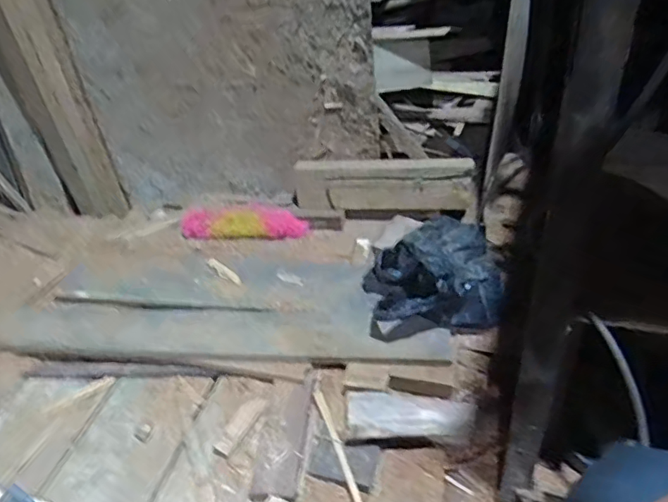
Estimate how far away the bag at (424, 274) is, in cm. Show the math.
Endpoints: (361, 284), (503, 284)
True size ≈ 27.1 cm
Apparent size = 503 - 361 = 142 px
Focal length ≈ 550 px
Distance from the camera = focal length * true size / apparent size = 550 * 27.1 / 142 = 105.0 cm
